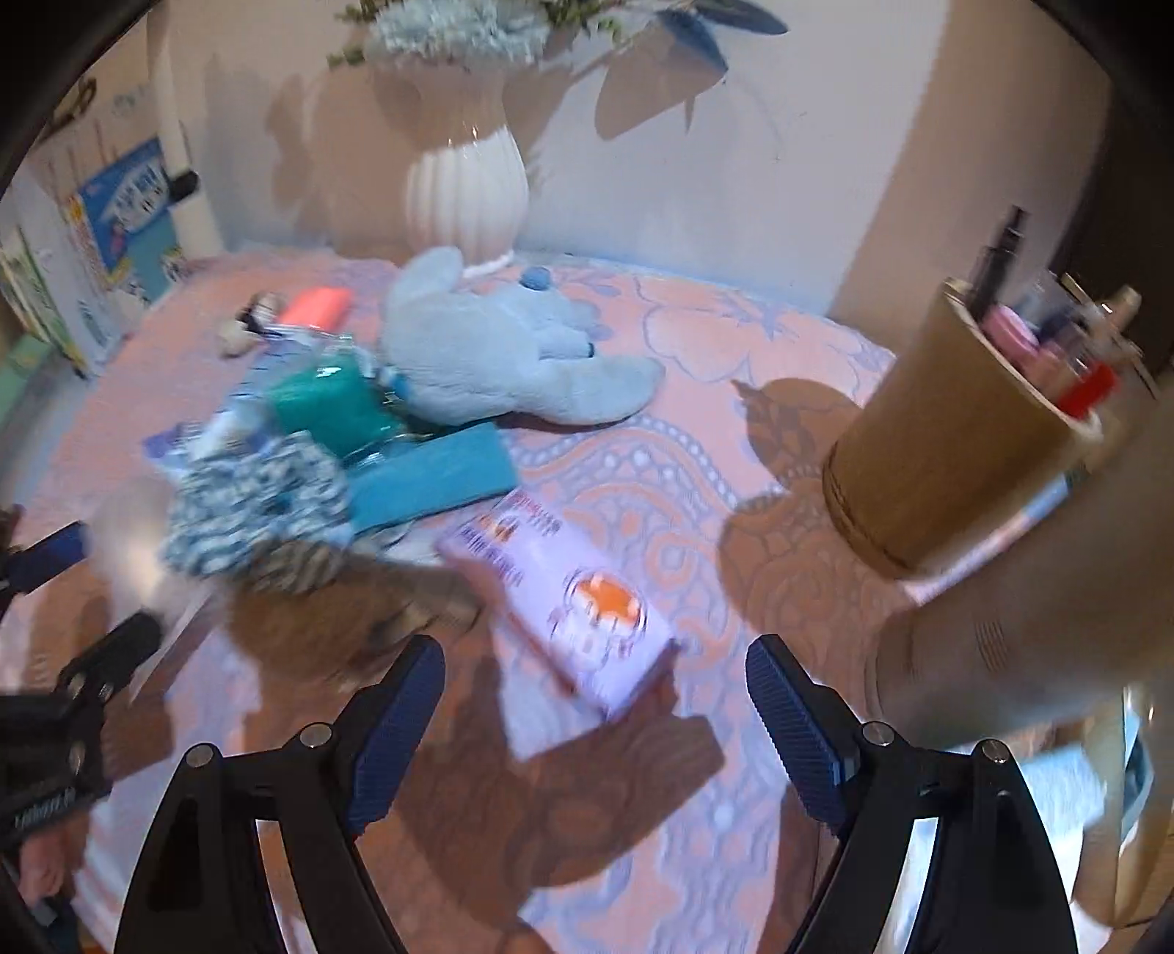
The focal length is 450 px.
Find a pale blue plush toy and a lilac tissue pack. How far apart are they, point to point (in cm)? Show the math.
Pale blue plush toy: pixel (500, 353), depth ≈ 17.3 cm
Lilac tissue pack: pixel (566, 595), depth ≈ 14.4 cm
Gap across the image ≈ 9.6 cm
Depth gap = 17.3 - 14.4 = 2.9 cm
Distance = √(gap across the image² + depth gap²) = √(9.6² + 2.9²) = 10.0 cm
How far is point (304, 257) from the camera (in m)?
0.293
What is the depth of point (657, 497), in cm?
19.3
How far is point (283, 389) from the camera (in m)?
0.130
